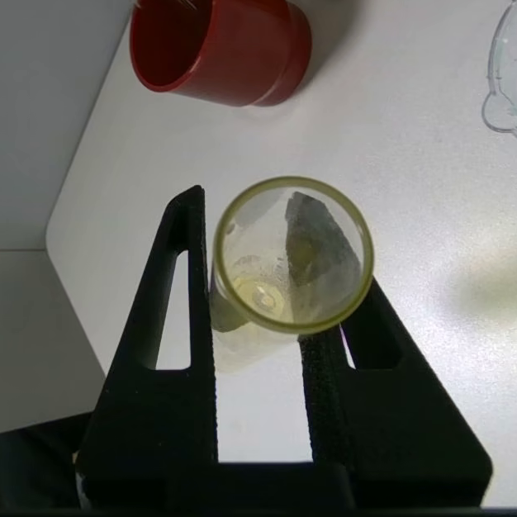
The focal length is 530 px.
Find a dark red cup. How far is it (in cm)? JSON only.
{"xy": [220, 35], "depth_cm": 28.5}
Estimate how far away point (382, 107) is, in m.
0.301
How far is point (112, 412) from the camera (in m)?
0.075
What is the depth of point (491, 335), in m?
0.250
